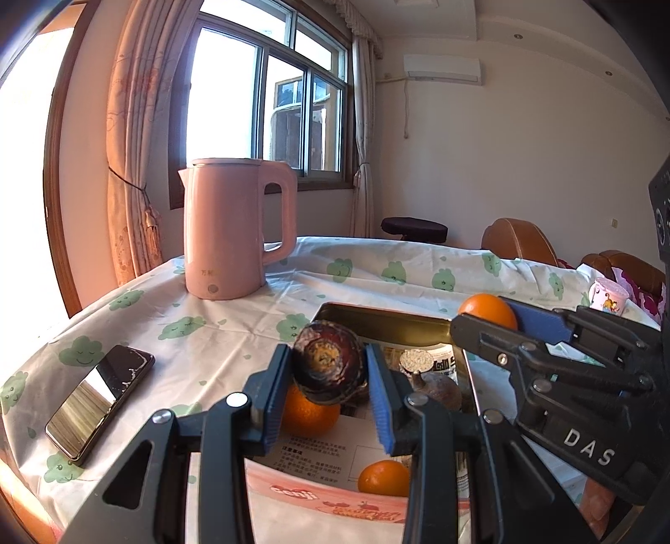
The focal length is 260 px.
The cloud-print tablecloth at <398, 268> and the pink kettle at <234, 230> are 28.2 cm apart.
A string stretched from the stool at <412, 228> to the dark purple wrinkled fruit at <326, 368> would measure 206.4 cm.
In terms of distance to the camera, between the metal tin at <385, 324> and the pink kettle at <234, 230> the larger belongs to the pink kettle.
The segment joining the metal tin at <385, 324> and pixel <433, 229> has a length of 192.3 cm.
The 3D distance between pixel <497, 217> and pixel <370, 255> comes to 230.5 cm.
From pixel <453, 180> to pixel <107, 278> it is 268.6 cm.
In the depth comparison of the cloud-print tablecloth at <398, 268> and pixel <497, 217>, the closer one is the cloud-print tablecloth at <398, 268>.
In camera coordinates, the stool at <412, 228> has a depth of 198.3 cm.
